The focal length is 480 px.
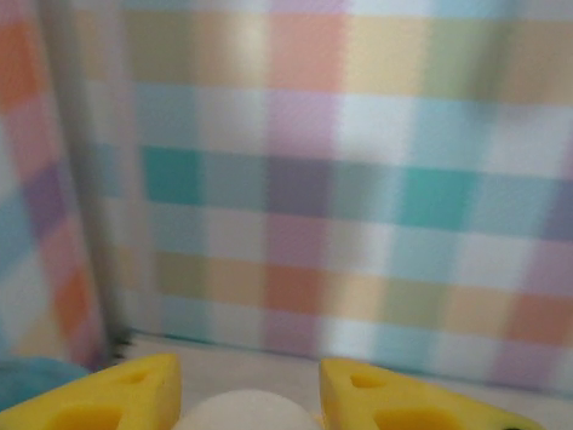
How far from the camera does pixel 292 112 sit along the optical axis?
0.580 meters

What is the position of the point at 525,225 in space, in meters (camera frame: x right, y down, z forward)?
(0.299, 0.013, 0.622)

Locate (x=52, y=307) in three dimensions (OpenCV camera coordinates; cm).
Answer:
(-32.1, 12.7, 63.0)

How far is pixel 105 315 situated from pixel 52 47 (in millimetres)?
436

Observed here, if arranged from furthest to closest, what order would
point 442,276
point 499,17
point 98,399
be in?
point 442,276
point 499,17
point 98,399

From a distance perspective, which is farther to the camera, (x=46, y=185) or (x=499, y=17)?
(x=46, y=185)

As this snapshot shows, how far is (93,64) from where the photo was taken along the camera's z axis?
57.4cm

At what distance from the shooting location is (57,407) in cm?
6.8

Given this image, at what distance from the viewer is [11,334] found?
0.545 metres

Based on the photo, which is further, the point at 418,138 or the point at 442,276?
the point at 442,276

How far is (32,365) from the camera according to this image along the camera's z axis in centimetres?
37.5

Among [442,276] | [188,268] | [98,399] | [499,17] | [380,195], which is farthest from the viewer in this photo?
[188,268]

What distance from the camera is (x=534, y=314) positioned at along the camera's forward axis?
2.262ft

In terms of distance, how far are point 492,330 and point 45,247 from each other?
63.2cm

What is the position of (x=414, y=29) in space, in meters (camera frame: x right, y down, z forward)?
(0.137, -0.199, 0.516)

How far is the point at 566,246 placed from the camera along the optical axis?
0.630 metres

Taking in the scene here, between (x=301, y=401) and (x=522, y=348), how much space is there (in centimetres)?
33.1

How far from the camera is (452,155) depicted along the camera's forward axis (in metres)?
0.585

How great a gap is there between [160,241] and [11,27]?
349 millimetres

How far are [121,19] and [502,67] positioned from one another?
43.3 centimetres

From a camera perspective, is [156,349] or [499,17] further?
[156,349]

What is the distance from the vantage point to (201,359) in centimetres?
76.3

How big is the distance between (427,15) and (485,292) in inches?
15.11
